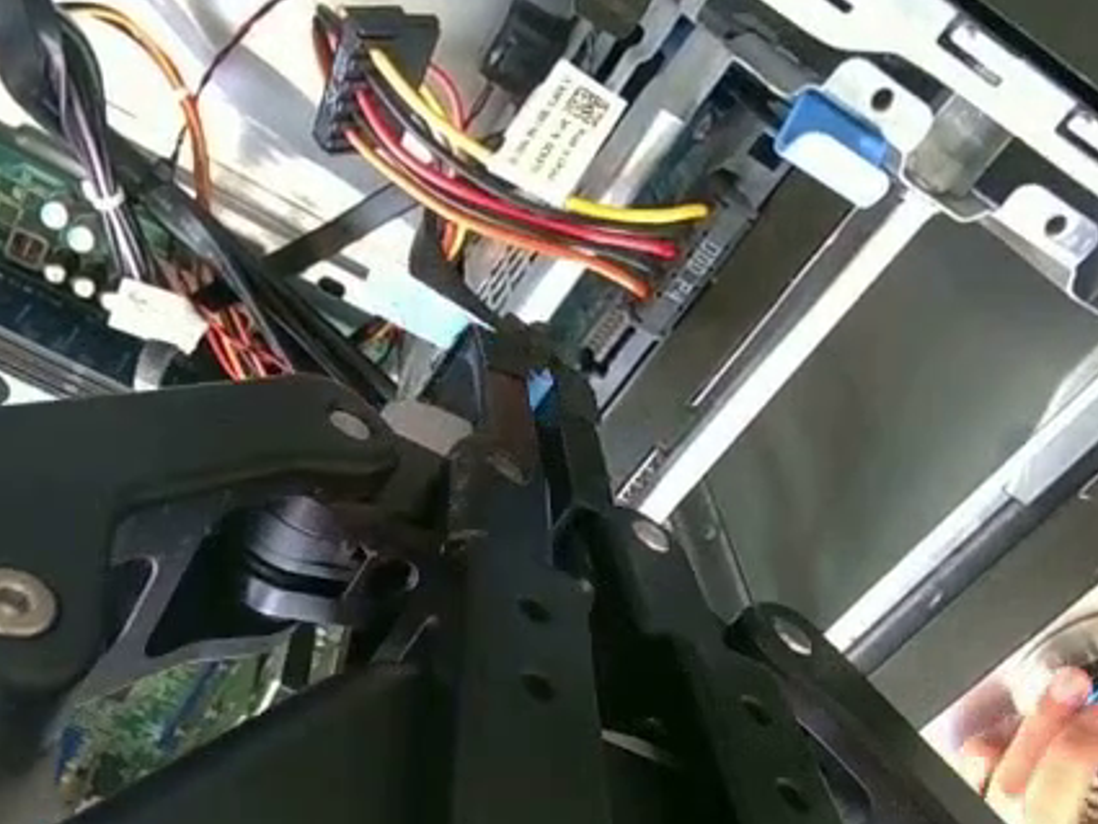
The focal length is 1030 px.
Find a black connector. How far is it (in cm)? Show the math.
Pixel: (530, 42)
Opposite edges: (504, 89), (546, 12)
Apparent size = sqrt((546 - 504)^2 + (89 - 12)^2) = 88 px
Actual size: about 2.1 cm
Distance = focal length * actual size / apparent size = 1030 * 2.1 / 88 = 24.6 cm
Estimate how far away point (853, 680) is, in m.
0.115
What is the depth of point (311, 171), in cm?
31.2
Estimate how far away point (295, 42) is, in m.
0.291
